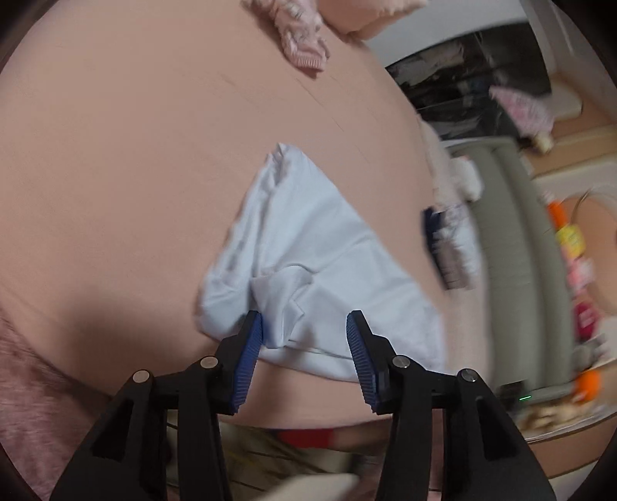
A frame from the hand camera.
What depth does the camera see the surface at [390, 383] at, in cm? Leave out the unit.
6.9

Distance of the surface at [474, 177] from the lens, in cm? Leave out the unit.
99.0

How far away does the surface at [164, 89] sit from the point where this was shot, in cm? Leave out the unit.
12.8

